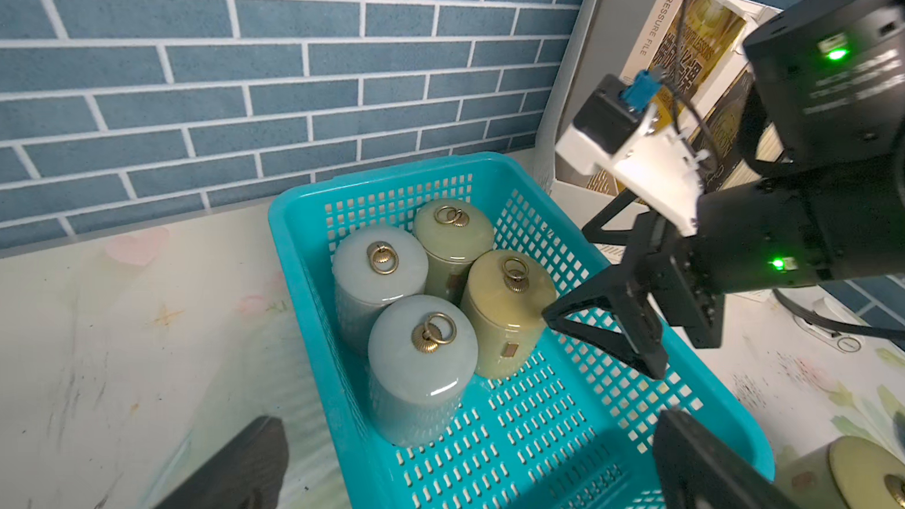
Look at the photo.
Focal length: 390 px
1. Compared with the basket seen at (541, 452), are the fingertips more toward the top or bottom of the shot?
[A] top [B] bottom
[A]
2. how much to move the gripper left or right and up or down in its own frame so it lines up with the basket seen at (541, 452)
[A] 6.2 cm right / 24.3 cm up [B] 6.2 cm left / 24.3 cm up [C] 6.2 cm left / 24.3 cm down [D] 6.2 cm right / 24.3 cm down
[D]
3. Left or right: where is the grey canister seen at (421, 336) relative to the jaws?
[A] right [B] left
[B]
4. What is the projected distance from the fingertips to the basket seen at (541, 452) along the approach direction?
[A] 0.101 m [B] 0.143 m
[B]
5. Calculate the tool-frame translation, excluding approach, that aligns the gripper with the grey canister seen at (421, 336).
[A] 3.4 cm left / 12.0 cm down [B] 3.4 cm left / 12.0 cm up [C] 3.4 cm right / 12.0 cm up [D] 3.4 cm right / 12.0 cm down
[A]
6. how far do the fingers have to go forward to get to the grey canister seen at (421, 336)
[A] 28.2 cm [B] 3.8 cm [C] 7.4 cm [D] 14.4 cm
[D]
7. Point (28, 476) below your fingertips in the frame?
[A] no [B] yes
[B]
